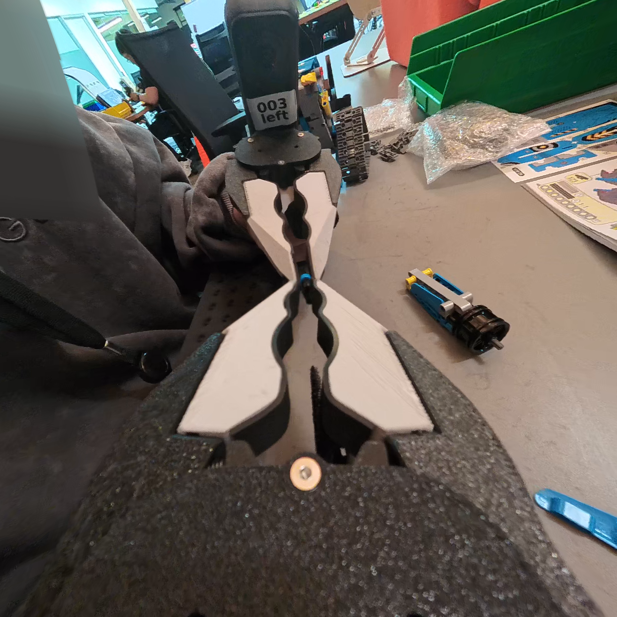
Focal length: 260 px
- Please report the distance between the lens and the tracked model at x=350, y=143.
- I'd estimate 375 mm.
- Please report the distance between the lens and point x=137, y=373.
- I'd estimate 263 mm.
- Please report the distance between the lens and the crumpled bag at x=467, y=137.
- I'd estimate 316 mm.
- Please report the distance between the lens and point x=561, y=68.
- I'd estimate 345 mm.
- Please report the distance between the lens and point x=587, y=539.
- I'd estimate 126 mm.
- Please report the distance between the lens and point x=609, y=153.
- I'd estimate 282 mm.
